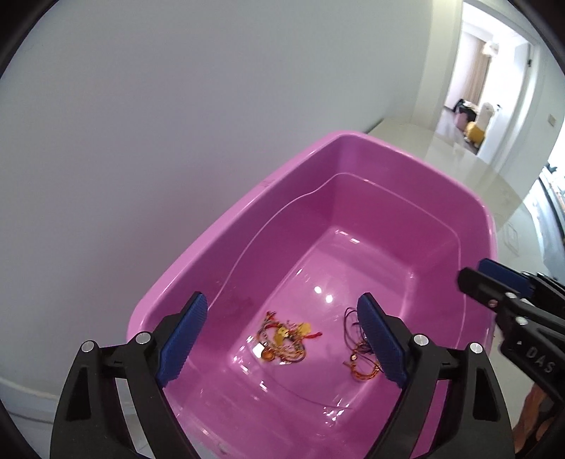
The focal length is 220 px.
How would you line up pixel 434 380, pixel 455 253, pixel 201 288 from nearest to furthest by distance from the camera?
pixel 434 380
pixel 201 288
pixel 455 253

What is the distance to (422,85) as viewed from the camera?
122.6cm

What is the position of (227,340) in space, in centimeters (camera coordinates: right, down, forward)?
(-7.0, 13.4, 25.2)

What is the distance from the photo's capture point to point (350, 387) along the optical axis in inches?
9.07

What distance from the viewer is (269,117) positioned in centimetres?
28.6

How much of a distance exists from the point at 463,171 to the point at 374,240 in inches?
22.40

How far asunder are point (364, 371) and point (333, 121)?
1.610 ft

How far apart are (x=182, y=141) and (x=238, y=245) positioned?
132 mm

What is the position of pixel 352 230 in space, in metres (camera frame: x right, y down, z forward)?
(0.122, -0.010, 0.363)

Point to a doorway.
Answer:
(477, 92)

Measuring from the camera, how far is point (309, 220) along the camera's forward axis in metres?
0.301

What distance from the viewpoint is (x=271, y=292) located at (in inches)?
12.10

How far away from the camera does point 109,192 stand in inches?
6.27

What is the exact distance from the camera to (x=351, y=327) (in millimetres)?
281

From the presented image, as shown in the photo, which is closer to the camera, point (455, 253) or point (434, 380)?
point (434, 380)

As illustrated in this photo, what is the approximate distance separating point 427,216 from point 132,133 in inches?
14.53

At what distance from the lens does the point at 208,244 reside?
15.5 cm

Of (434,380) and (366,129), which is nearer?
(434,380)

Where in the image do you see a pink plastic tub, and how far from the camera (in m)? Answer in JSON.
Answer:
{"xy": [226, 226], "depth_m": 0.165}
